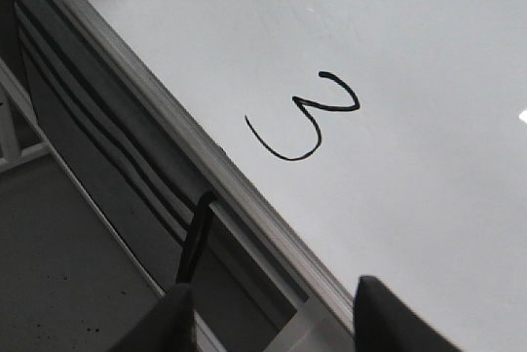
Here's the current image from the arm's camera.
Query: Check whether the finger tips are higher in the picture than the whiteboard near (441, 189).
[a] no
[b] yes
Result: a
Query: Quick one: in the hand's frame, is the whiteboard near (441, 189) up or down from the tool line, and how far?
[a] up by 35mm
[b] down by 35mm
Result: b
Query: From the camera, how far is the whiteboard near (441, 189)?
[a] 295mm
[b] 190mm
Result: a
